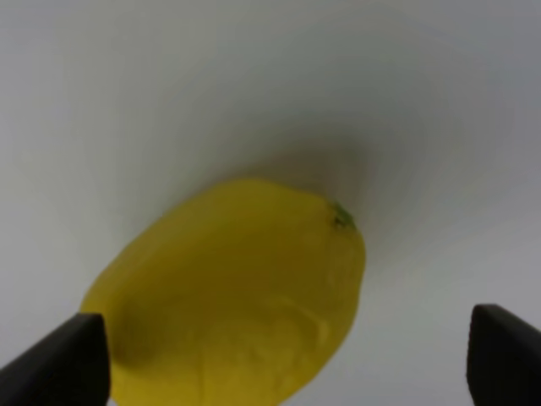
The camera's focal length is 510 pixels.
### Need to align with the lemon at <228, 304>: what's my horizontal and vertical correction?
1.3 centimetres left and 0.6 centimetres up

